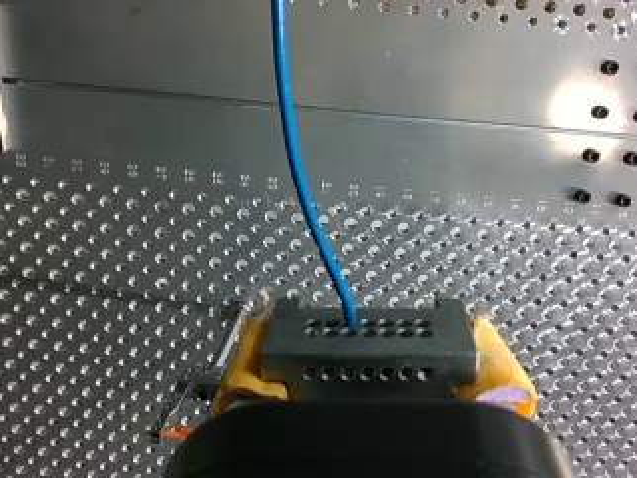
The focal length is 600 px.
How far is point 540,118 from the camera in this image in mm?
417

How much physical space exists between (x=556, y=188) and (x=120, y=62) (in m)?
0.32

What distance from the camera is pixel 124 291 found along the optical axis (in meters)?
0.47

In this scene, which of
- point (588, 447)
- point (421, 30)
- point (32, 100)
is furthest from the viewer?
point (588, 447)

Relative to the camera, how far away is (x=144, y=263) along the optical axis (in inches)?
18.30

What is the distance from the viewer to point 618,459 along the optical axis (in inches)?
19.34

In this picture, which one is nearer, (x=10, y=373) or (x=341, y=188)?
(x=341, y=188)

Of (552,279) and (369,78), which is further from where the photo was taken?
(552,279)

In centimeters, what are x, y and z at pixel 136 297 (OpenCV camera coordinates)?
(-14.0, 4.6, 47.3)

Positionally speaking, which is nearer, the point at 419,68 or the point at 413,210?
the point at 419,68

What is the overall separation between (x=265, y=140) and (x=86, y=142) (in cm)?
12.7

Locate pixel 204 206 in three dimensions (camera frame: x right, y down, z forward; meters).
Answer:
(-0.084, -0.024, 0.449)

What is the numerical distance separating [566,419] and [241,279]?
0.955ft

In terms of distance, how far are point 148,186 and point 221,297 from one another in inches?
3.91

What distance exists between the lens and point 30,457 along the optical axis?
520 mm

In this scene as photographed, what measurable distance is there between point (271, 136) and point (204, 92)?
0.05 m

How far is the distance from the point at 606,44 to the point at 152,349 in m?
0.40

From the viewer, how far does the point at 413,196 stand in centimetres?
43.8

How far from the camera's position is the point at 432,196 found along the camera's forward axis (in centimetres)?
43.7

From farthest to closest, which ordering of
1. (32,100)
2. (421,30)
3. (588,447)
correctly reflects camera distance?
(588,447)
(32,100)
(421,30)

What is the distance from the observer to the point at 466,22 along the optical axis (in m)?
0.40

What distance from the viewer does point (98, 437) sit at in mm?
511

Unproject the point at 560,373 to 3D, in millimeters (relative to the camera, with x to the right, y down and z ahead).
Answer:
(195, 109, 472)
